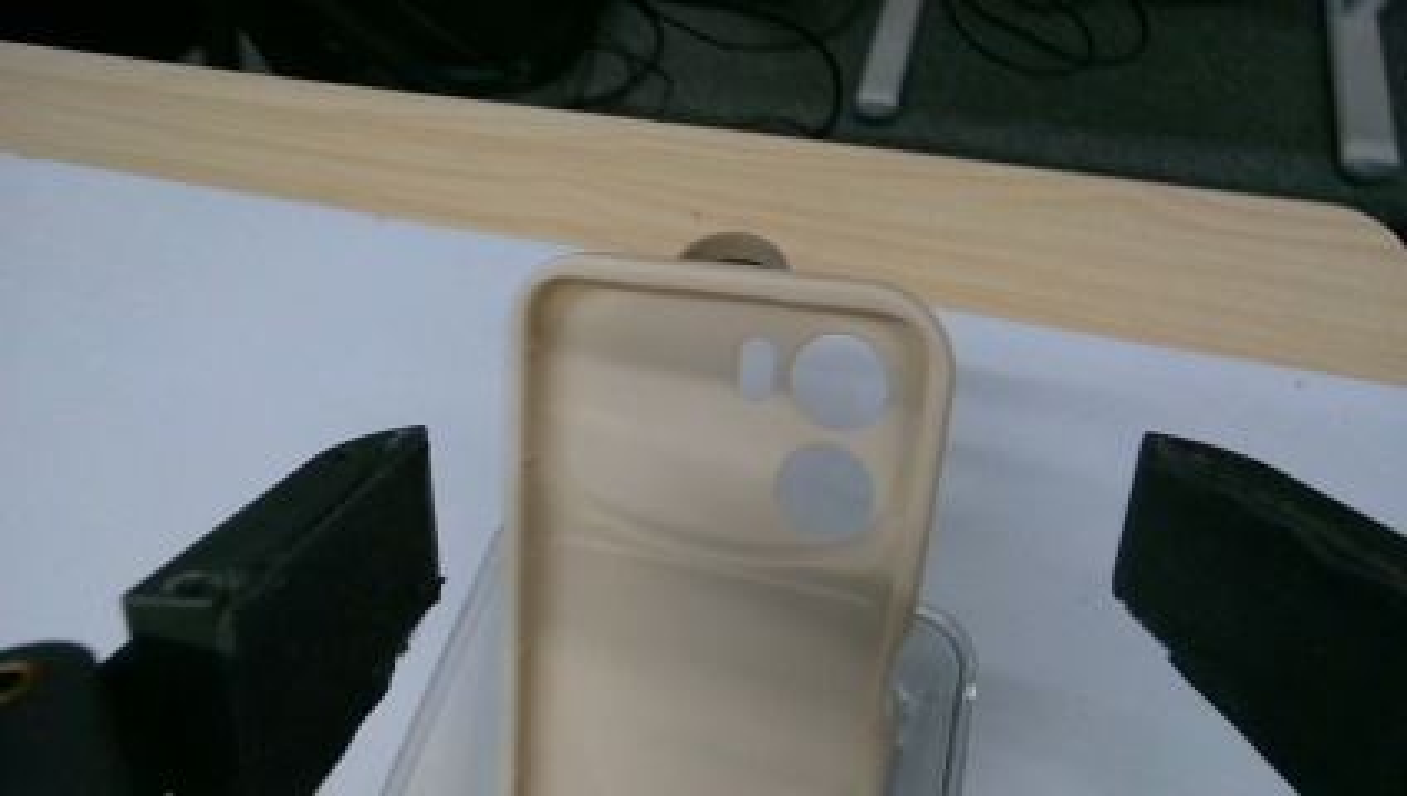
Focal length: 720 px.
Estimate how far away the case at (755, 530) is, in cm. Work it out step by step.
True span ≈ 8.1 cm
Endpoints: (512, 524), (927, 535)
Span in the image = √((927 − 512)² + (535 − 524)²) = 415 px
Depth = focal length × true span ÷ span in the image = 720 × 8.1 ÷ 415 = 14.1 cm
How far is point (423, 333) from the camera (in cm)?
27.5
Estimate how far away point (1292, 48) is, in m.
1.172
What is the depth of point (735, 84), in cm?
126.3
